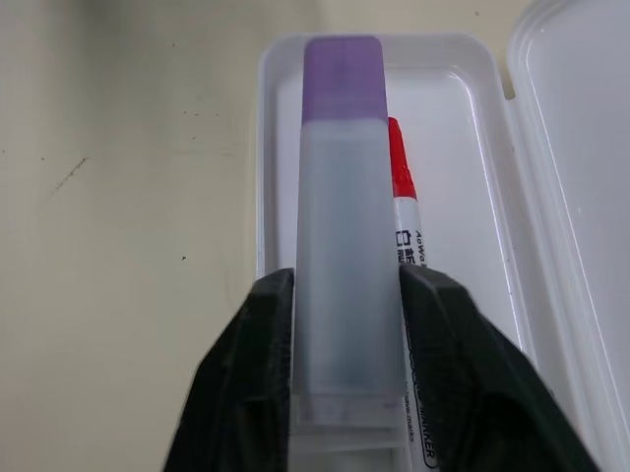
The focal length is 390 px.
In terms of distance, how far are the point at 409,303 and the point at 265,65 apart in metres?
0.115

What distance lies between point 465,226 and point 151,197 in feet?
0.363

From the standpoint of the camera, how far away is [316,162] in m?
0.101

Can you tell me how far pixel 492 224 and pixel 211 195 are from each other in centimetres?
9.9

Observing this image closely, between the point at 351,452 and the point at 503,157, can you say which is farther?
the point at 503,157

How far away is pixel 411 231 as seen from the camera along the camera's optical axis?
0.122 metres

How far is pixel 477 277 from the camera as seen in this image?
0.425 feet

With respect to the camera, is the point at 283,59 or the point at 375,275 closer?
the point at 375,275

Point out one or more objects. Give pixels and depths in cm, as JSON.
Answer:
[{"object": "lavender marker", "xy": [346, 247], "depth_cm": 9.3}, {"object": "red marker", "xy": [401, 187], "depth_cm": 12.5}]

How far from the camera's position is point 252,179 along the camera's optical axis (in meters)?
0.139

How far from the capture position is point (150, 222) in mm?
133

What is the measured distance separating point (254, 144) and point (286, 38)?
0.169ft

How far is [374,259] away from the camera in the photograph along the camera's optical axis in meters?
0.092

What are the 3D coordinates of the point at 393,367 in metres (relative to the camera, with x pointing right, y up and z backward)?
(0.018, -0.029, -0.086)

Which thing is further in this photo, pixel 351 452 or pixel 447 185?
pixel 447 185

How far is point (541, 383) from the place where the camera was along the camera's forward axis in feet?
0.205

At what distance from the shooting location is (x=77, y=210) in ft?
0.438

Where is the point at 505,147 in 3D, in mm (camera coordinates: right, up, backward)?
(71, 34, -142)
